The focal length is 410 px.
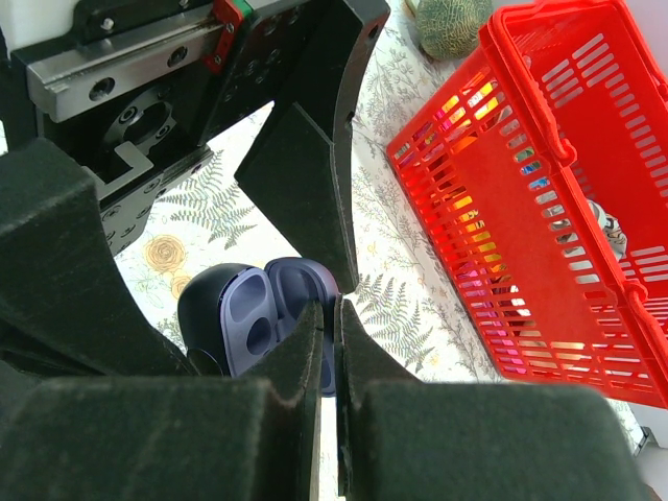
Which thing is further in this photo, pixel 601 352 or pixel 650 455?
pixel 650 455

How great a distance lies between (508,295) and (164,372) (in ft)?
1.568

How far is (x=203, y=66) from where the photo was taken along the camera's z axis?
0.355 feet

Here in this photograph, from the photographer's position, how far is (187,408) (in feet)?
0.109

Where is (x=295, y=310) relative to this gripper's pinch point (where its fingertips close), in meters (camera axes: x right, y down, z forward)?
(-0.013, 0.001, 0.001)

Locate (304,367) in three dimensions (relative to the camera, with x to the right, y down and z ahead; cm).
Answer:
(-0.6, 2.3, 8.4)

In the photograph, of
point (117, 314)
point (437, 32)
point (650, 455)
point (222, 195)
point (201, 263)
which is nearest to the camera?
point (117, 314)

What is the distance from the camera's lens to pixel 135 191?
0.397 feet

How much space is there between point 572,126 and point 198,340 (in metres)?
0.679

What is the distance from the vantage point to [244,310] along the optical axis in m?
0.137

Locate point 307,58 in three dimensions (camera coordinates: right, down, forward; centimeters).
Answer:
(-0.9, -6.4, 13.4)

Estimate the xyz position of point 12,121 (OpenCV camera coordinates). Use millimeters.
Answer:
(-72, -30, 90)

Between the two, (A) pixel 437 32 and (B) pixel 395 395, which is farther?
(A) pixel 437 32

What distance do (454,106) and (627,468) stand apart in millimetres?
473

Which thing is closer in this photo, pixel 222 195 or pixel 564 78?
pixel 222 195

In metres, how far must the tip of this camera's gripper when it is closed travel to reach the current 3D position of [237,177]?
0.082

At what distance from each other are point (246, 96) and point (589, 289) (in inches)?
16.26

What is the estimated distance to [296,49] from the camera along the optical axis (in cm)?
12.7

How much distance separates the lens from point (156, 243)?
414 millimetres

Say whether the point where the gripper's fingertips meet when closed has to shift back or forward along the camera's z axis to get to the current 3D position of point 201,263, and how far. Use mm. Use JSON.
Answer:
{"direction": "forward", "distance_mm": 282}

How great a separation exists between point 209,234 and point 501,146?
12.76 inches

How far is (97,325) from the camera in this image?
87mm

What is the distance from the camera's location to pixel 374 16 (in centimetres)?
12.2

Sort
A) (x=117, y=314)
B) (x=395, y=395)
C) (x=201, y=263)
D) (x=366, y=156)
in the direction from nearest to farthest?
1. (x=395, y=395)
2. (x=117, y=314)
3. (x=201, y=263)
4. (x=366, y=156)

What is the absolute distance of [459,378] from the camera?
0.562 metres

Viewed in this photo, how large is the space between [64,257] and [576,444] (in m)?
0.077

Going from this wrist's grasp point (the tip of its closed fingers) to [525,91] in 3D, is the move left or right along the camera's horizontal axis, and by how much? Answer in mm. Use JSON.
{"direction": "right", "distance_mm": 178}
